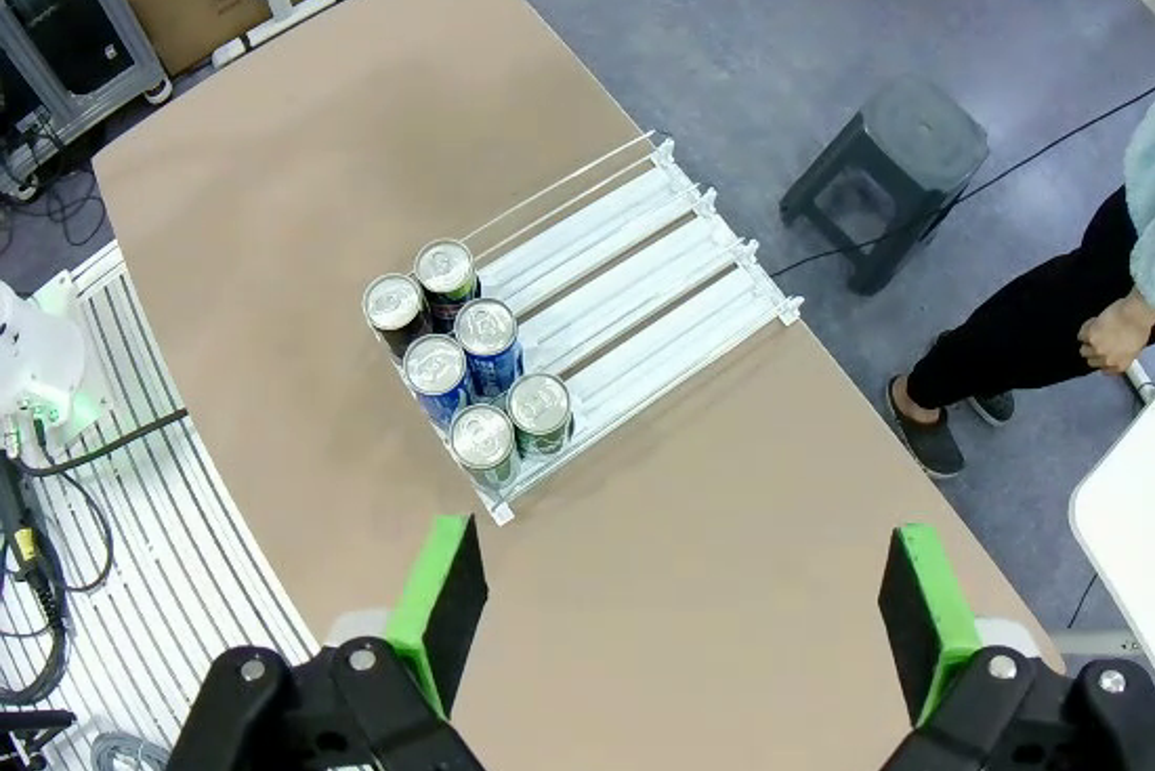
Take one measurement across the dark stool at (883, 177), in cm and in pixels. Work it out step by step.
Physical span ≈ 28.4 cm
Endpoints: (838, 137), (935, 224)
Apparent span = √((935 − 838)² + (224 − 137)²) = 130 px
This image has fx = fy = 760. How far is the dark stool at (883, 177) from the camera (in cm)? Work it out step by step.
Depth = focal length × physical span / apparent span = 760 × 28.4 / 130 = 166.0 cm
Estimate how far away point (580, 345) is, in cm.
75.7
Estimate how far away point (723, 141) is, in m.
1.94
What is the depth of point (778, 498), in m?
0.74
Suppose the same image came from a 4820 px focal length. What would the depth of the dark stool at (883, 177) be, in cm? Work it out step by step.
Depth = focal length × physical span / apparent span = 4820 × 28.4 / 130 = 1053.0 cm
